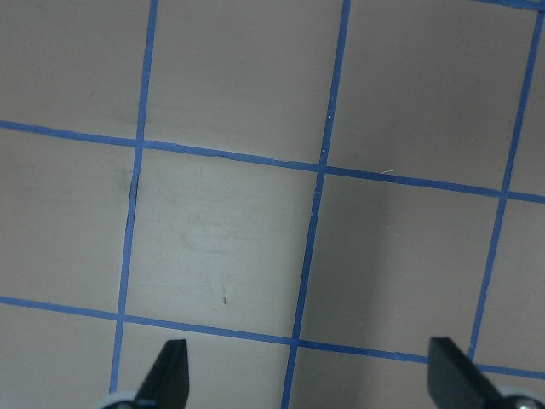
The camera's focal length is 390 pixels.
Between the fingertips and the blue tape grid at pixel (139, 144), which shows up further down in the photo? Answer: The fingertips.
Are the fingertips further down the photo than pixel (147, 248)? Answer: Yes.
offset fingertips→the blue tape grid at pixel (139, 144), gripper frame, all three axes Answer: Left: 0.190 m; up: 0.100 m; forward: 0.368 m.
